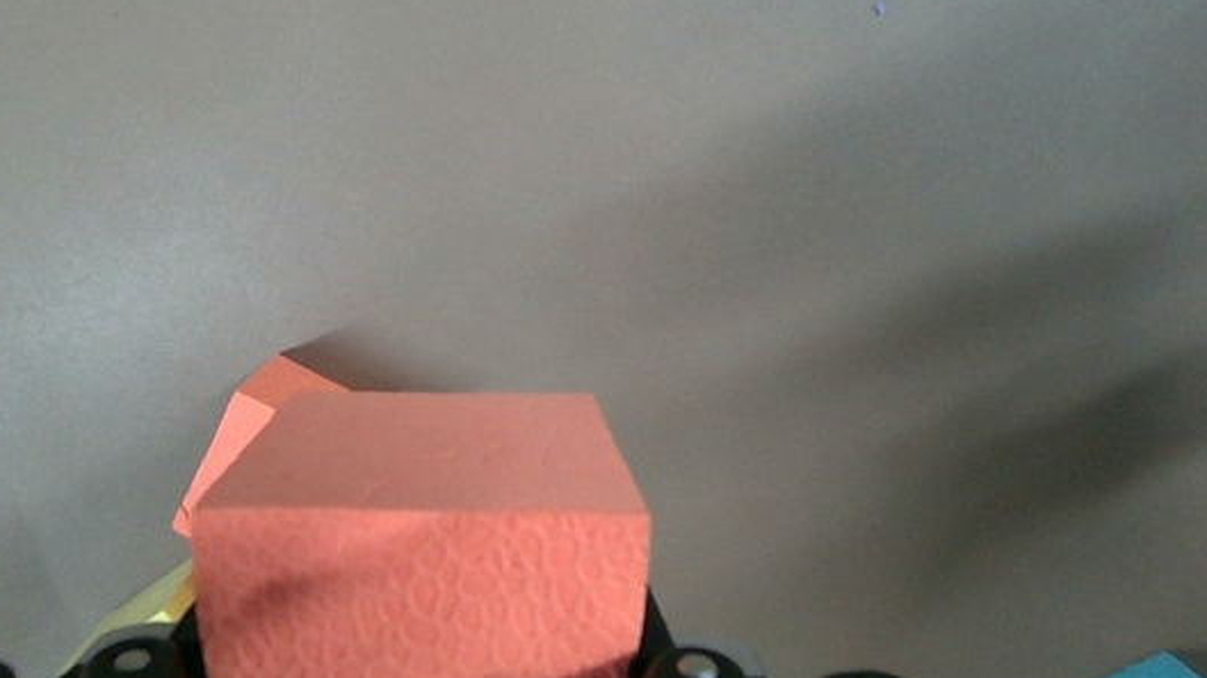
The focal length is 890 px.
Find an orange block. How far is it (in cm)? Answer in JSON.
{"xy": [420, 562], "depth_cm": 11.4}
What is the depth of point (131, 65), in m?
0.366
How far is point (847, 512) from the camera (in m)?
0.387
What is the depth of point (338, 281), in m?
0.378
